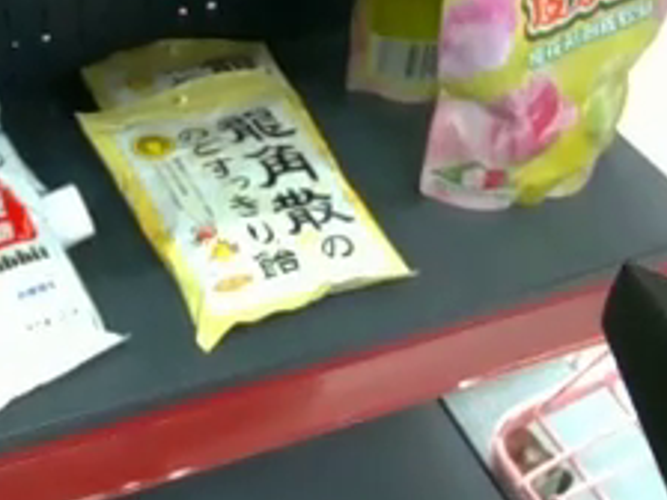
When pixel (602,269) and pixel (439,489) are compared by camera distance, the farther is pixel (439,489).
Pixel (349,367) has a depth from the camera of 53 centimetres.
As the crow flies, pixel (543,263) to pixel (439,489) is 39 centimetres.
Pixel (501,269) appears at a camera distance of 59 centimetres.
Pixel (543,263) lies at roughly 60 centimetres from the camera.
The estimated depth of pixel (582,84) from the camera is 59 centimetres.
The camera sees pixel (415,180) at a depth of 64 centimetres.
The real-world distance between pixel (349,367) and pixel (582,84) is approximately 21 centimetres.
